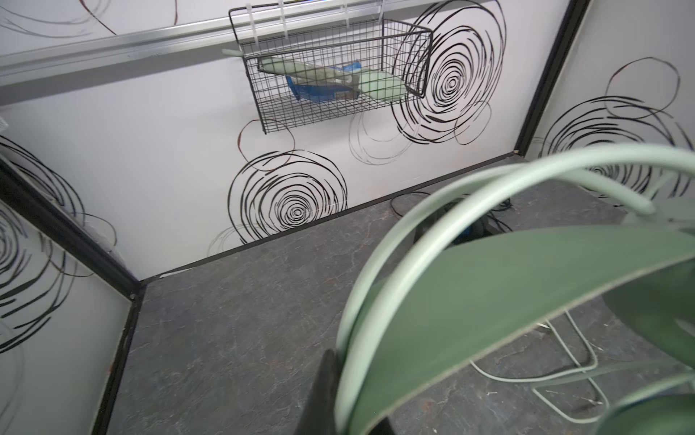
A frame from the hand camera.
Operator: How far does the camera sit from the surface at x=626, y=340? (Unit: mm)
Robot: roughly 388 mm
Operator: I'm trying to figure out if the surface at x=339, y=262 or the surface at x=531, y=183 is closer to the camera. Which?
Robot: the surface at x=531, y=183
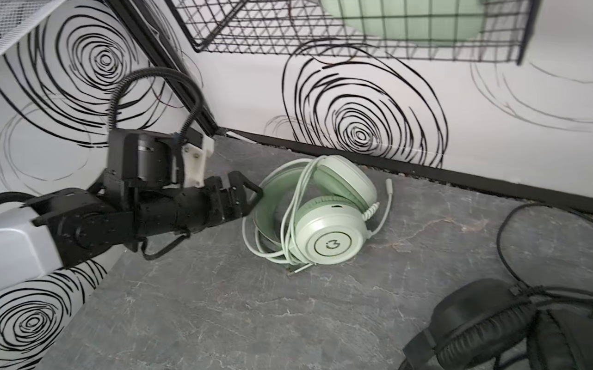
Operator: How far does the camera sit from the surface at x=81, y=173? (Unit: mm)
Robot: roughly 636 mm
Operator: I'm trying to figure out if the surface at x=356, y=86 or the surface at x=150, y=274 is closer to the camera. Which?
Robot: the surface at x=356, y=86
